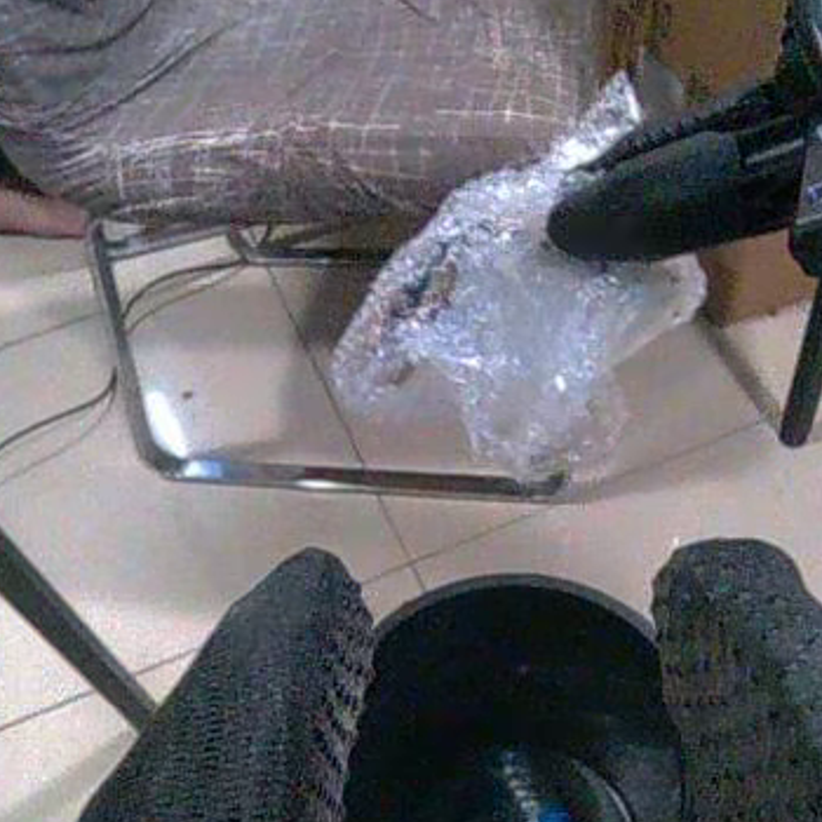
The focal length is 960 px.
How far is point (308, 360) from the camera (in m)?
1.117
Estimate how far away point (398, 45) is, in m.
0.755
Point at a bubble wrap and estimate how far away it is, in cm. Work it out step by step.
Position in the image: (524, 327)
Edges: (438, 212), (649, 340)
Span in the image = √((649 − 438)² + (340 − 212)²) = 247 px
Actual span ≈ 7.2 cm
Distance from the camera = focal length × actual span ÷ span in the image = 960 × 7.2 ÷ 247 = 28.0 cm
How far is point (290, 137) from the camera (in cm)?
70.6
